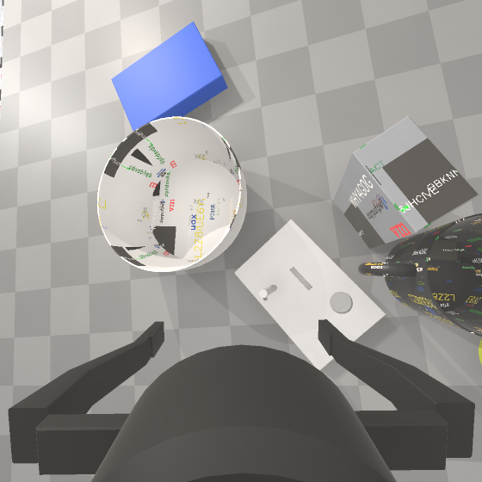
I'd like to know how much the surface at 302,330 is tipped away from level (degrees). 0 degrees
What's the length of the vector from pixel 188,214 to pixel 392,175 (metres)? 0.206 meters
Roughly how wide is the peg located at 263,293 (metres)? 0.006 meters
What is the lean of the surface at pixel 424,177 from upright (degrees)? 90 degrees
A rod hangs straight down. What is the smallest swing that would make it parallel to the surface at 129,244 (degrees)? 7 degrees
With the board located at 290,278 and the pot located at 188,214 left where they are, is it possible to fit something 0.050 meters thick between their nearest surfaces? no
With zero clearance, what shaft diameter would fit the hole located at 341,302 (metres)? 0.020 meters
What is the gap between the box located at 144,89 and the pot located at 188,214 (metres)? 0.045 meters
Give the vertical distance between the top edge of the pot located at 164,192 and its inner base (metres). 0.064 meters
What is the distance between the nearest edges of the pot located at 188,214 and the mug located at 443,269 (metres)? 0.104 meters
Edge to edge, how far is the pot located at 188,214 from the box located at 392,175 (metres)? 0.079 meters
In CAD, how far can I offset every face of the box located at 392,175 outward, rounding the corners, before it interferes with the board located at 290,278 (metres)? 0.033 meters
